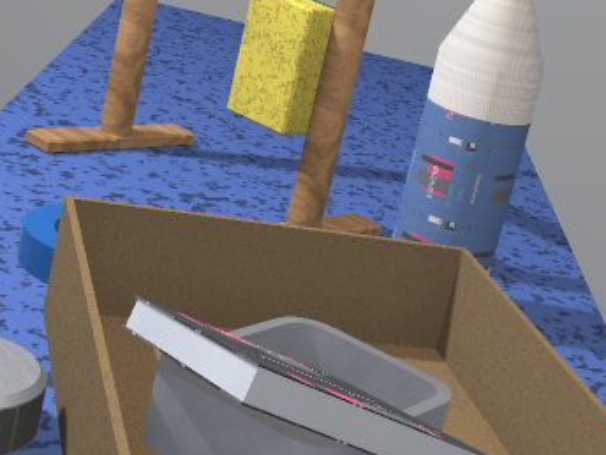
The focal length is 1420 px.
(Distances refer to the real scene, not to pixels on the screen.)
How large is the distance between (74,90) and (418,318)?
0.568m

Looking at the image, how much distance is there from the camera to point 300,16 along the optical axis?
1.044 m

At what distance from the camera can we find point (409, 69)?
1.870 m

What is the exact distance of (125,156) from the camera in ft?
4.019

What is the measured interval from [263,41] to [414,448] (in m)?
0.510

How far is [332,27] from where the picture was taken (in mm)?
1055

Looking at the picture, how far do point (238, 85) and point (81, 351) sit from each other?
420 millimetres

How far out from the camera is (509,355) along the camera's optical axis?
83.9cm

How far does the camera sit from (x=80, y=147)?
1.203 meters

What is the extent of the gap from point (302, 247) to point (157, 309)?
0.194 metres

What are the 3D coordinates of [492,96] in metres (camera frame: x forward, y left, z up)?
(0.959, -0.128, 0.089)

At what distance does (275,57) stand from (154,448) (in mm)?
405

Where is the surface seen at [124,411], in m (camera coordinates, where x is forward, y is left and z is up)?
(0.777, 0.094, -0.098)

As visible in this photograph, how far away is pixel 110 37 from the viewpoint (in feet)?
5.387

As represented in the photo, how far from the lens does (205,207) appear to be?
3.745ft

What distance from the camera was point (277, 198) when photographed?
1.205 meters

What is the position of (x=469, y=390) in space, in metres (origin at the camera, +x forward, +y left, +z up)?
(0.890, -0.104, -0.102)
